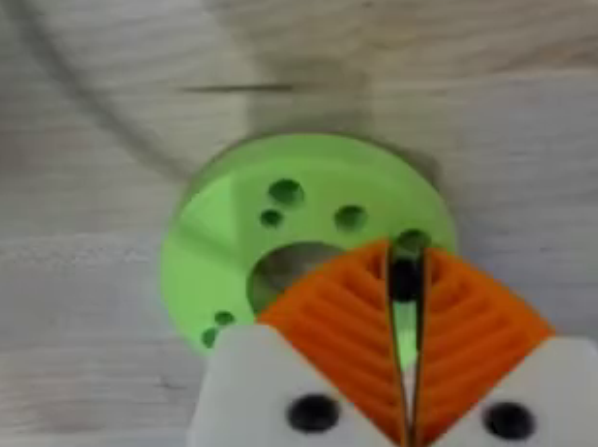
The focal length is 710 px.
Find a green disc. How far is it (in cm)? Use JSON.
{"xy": [300, 190], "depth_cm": 19.4}
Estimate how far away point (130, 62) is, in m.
0.186
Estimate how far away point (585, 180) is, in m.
0.213
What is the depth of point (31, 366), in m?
0.246
